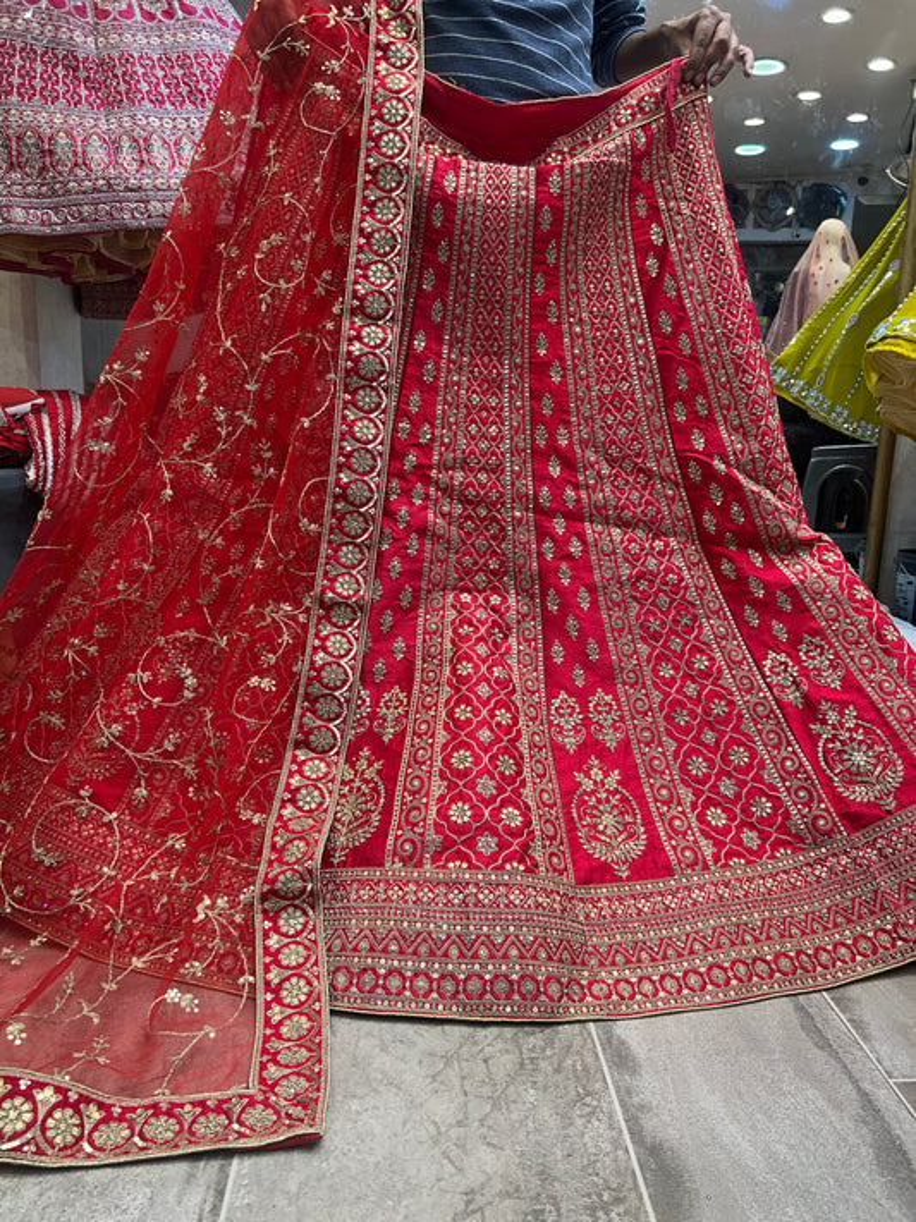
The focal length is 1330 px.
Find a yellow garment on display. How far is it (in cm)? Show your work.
Pixel: (844, 341)
Edge pixels: (817, 418), (901, 207)
Apparent size = sqrt((901 - 817)**2 + (418 - 207)**2) = 227 px
Real size ~ 78.3 cm
Depth = focal length * real size / apparent size = 1330 * 78.3 / 227 = 458.8 cm
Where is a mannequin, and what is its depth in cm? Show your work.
Pixel: (813, 281)
Edge pixels: (769, 353), (846, 227)
Apparent size = sqrt((846 - 769)**2 + (353 - 227)**2) = 148 px
Real size ~ 47.8 cm
Depth = focal length * real size / apparent size = 1330 * 47.8 / 148 = 429.6 cm
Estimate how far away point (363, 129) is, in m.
2.870
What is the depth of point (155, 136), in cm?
382.0
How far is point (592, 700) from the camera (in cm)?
287.0
